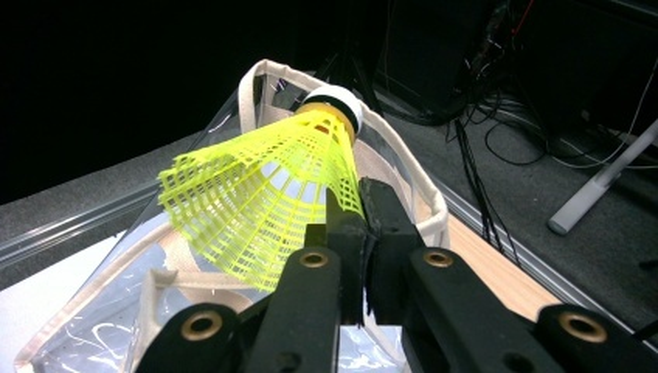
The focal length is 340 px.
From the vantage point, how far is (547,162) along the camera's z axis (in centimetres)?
147.0

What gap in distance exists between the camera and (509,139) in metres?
1.555

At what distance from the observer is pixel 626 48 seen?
113.9cm

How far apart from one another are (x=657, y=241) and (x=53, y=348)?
1.710 meters

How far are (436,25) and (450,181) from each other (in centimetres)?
63.2

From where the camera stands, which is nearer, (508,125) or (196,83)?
(196,83)

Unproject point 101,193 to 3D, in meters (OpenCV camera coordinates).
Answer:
(-0.701, 0.023, 1.035)

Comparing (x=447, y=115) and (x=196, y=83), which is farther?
(x=447, y=115)

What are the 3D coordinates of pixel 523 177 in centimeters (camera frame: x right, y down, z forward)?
(81.2, -3.3, 139.6)

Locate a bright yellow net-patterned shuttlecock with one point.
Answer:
[264, 193]

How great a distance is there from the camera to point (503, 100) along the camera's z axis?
1.749 meters

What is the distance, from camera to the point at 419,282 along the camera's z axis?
65mm

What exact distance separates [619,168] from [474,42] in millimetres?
759

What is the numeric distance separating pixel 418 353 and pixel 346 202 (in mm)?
42

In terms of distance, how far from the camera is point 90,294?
0.866 ft

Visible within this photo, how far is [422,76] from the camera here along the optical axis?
1527 mm

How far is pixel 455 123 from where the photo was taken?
1.604 meters

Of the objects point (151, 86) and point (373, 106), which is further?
point (373, 106)
